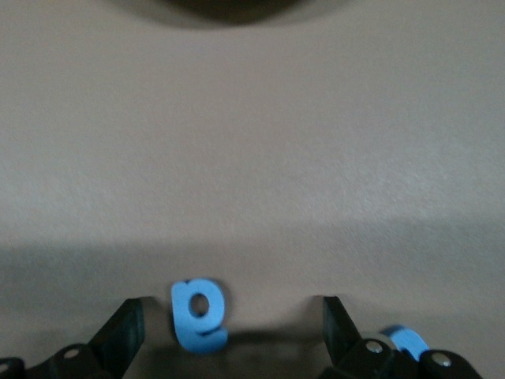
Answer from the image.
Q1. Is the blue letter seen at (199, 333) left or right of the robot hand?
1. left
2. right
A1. 1

